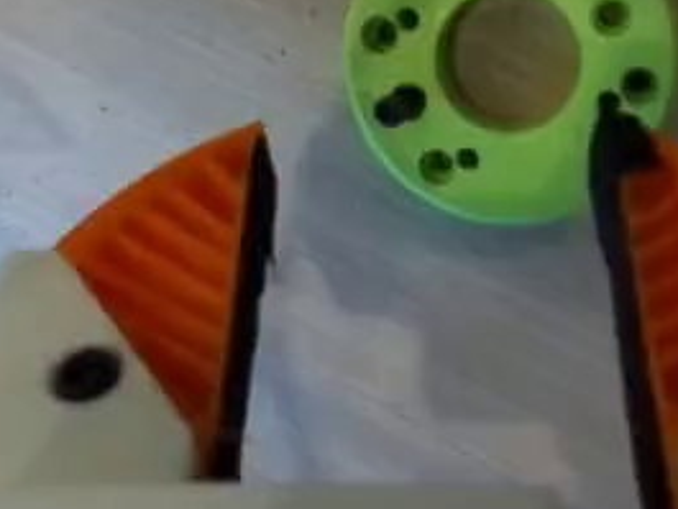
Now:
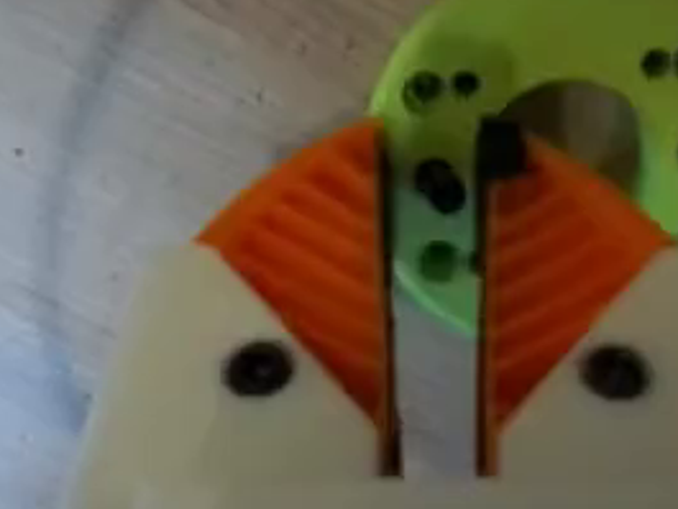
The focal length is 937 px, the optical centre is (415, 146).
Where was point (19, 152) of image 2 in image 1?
[103, 108]
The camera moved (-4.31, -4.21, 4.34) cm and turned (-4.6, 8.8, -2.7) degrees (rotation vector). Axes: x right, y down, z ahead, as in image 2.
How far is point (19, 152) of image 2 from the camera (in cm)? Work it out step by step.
In image 1: (103, 108)
Lens distortion: small
Corrected for the turn = (103, 108) rotated by (4.6, -8.8, 2.7) degrees = (-66, 8)
Shift in y = 8 - 152 = -144 px
Pixels from centre = 8 - 146 = -138 px
Depth = (focal length · move down - pixels from centre · move ahead) / shift = (937 · (-4.21) - (-138) · 4.34) / (-144) = (-3944.77 - (-598.92)) / (-144) = -3345.85 / (-144) = 23.2 cm
